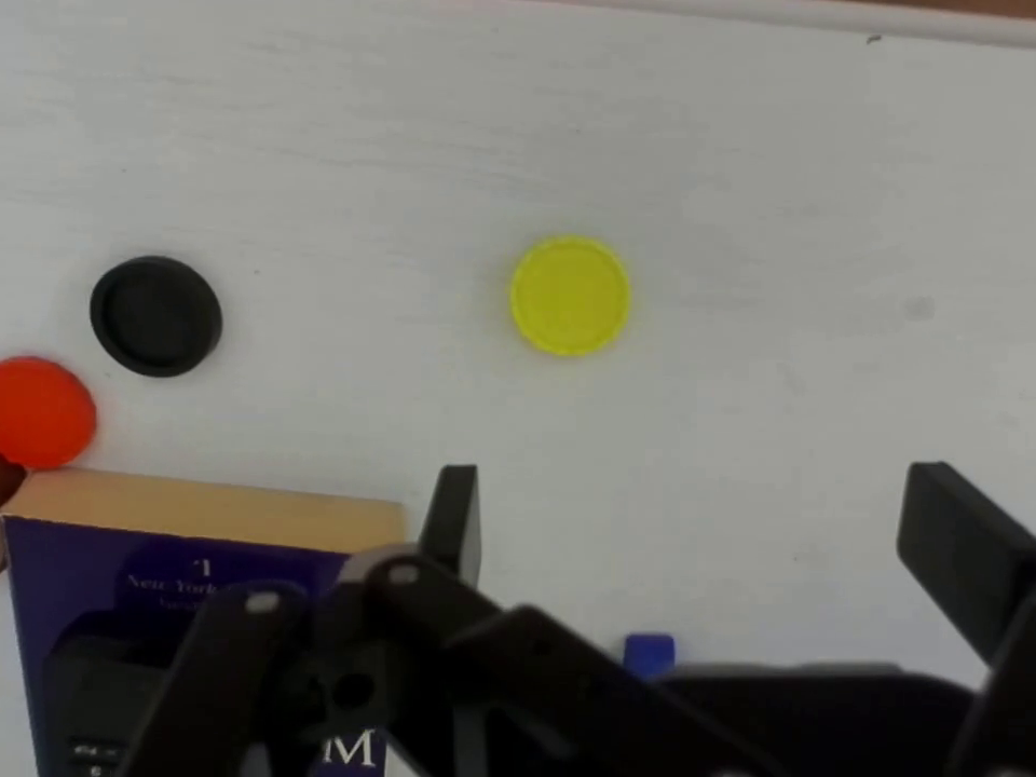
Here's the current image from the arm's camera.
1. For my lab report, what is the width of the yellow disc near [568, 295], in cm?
3.2 centimeters.
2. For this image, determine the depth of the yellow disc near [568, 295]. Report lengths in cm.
21.1 centimeters.
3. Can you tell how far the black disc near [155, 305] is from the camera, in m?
0.210 meters.
